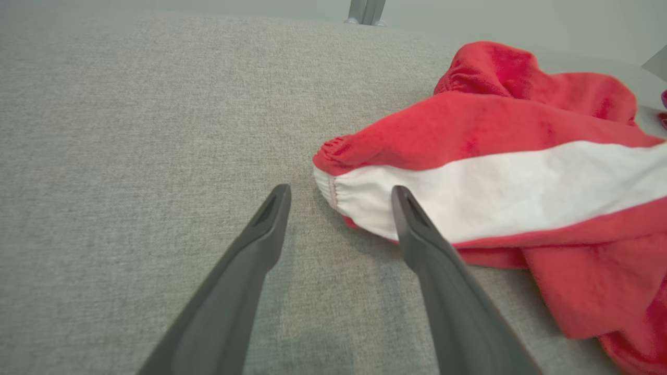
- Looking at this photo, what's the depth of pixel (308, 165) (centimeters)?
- I'd say 15.6cm.
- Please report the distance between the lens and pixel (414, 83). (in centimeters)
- It's roughly 22.2cm from the lens.
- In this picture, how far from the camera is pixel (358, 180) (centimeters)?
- Maybe 10.9cm.
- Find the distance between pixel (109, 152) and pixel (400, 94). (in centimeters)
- The distance is about 20.3cm.
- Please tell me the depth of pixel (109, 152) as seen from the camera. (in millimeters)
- I'd estimate 140mm.
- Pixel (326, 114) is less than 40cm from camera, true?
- yep
